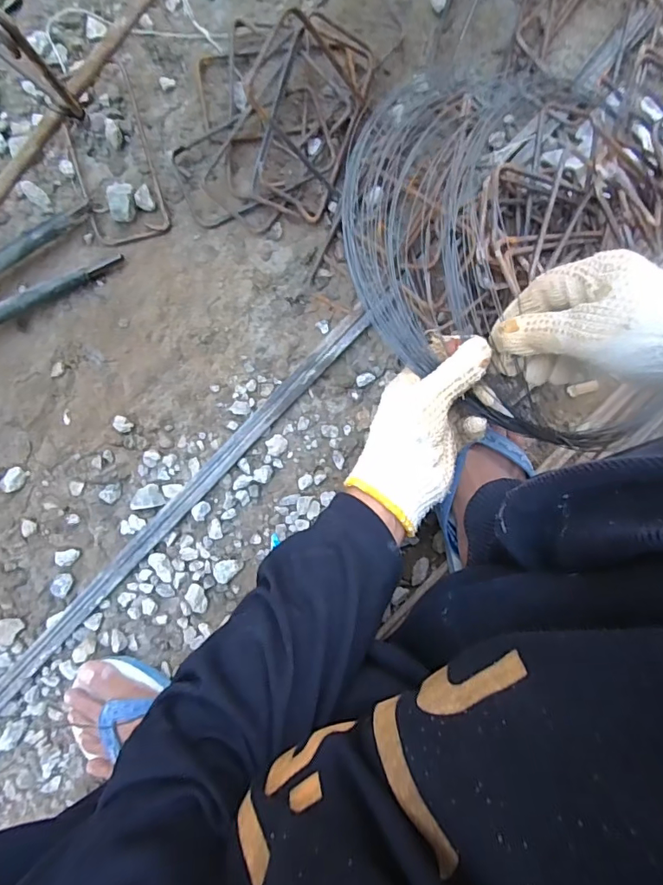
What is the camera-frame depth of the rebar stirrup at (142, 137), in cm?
44.8
